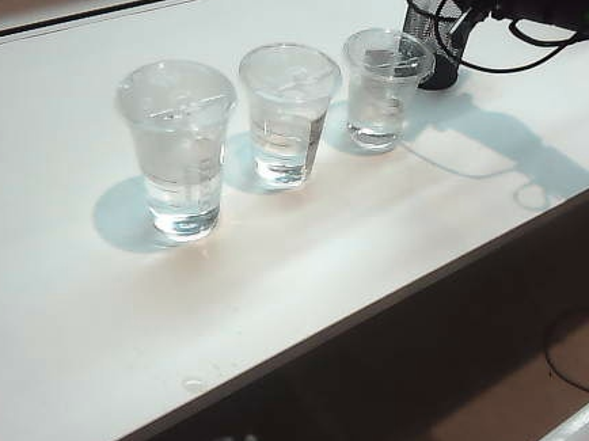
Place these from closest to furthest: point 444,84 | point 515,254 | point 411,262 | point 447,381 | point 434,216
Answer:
point 411,262 → point 434,216 → point 444,84 → point 447,381 → point 515,254

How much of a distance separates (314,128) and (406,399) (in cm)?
89.1

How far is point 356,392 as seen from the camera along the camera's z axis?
4.327 feet

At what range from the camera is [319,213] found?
626 millimetres

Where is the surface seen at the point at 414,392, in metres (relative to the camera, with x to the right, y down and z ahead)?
(0.259, 0.372, 1.331)

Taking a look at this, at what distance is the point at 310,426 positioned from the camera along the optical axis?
125.8cm

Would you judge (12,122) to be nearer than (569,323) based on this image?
Yes

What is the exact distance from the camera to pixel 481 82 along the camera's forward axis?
2.661ft

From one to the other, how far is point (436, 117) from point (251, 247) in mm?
308

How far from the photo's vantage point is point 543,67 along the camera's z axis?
0.849m

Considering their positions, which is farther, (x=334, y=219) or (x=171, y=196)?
(x=334, y=219)

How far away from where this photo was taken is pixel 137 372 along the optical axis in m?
0.494

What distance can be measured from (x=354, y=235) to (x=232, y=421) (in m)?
0.774

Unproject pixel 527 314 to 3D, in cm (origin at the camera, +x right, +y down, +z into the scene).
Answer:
(56.5, 22.7, 149.8)

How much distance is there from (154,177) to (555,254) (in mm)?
1389

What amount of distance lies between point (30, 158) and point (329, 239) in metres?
0.323

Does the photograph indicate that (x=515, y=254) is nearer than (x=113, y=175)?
No

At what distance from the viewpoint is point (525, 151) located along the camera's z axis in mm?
721

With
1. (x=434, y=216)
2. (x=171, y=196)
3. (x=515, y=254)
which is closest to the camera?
(x=171, y=196)

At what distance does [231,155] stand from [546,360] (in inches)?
41.58

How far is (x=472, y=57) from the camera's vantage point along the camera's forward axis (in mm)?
849

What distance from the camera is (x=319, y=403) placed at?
4.246ft

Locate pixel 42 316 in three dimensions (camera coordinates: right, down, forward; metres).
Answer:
(-0.211, 0.081, 0.520)
